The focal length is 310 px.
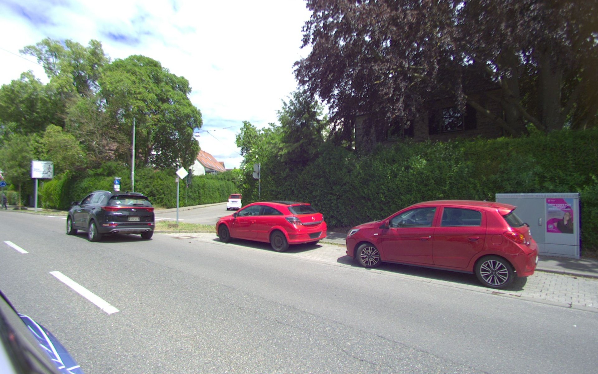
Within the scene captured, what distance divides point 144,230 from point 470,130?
1696 cm

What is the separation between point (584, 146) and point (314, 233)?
24.4ft

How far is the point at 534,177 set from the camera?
317 inches

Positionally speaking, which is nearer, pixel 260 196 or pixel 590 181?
pixel 590 181

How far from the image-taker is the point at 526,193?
27.3 feet

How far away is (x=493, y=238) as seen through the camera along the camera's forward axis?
538 cm

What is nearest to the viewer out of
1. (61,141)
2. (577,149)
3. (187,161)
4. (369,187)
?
(577,149)

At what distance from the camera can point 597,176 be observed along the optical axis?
302 inches

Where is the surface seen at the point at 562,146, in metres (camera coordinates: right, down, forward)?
(7.29, -1.05, 8.44)

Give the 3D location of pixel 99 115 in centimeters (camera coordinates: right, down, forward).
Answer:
(-1999, -705, 3189)

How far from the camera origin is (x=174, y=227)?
13.7 m

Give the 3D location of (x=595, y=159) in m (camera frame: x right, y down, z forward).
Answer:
(7.58, -0.66, 7.83)

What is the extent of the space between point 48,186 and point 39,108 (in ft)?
34.1

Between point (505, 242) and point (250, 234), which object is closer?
point (505, 242)

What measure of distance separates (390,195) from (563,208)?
15.4 feet

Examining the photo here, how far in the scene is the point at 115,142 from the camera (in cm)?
3470

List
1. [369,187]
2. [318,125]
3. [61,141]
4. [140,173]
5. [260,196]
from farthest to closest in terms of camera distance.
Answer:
1. [140,173]
2. [61,141]
3. [260,196]
4. [318,125]
5. [369,187]

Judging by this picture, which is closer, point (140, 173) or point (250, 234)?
point (250, 234)

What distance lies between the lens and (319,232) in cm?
899

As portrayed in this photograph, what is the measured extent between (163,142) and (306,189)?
75.6ft

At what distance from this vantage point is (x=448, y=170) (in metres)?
9.84

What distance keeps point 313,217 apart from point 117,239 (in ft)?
19.6

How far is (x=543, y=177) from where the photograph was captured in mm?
8249
